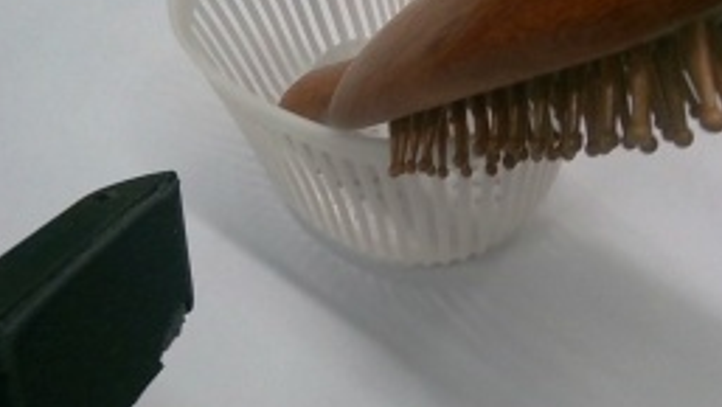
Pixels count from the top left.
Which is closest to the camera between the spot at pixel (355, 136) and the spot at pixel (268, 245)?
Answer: The spot at pixel (355, 136) is nearer.
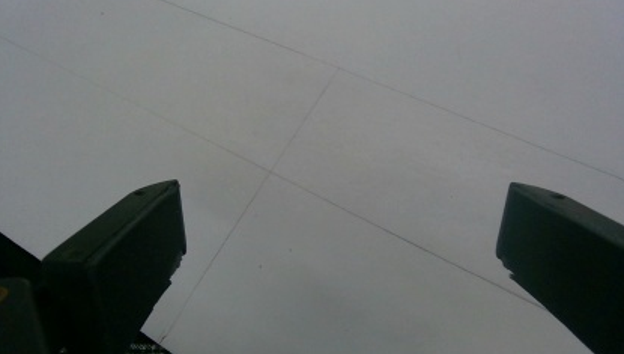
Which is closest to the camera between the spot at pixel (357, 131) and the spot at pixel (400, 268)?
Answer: The spot at pixel (400, 268) is nearer.
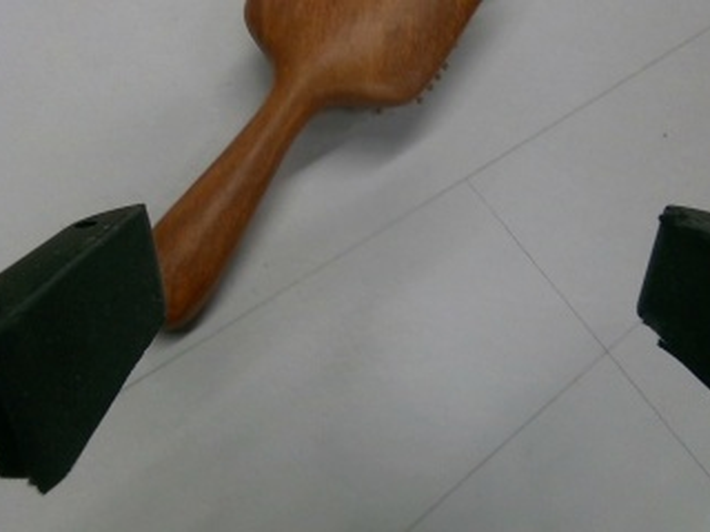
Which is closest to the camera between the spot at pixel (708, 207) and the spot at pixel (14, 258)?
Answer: The spot at pixel (14, 258) is nearer.
